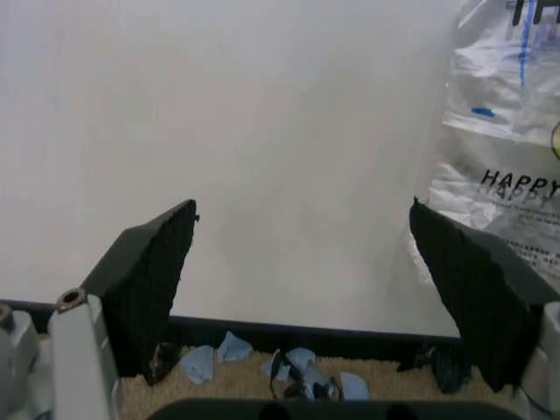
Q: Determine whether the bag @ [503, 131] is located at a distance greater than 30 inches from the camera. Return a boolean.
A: false
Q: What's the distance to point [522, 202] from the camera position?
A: 13.4 inches
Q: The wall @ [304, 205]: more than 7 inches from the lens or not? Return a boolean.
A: true
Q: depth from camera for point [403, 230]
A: 16.6 inches
